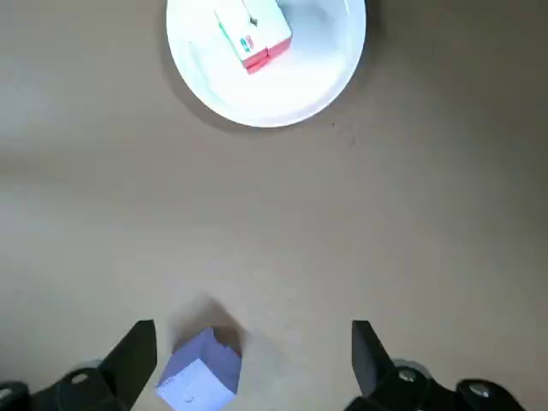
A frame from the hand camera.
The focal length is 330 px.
**Q: how far are the fingertips from the purple block seen at (198, 375)? Roughly is fine.**
21cm

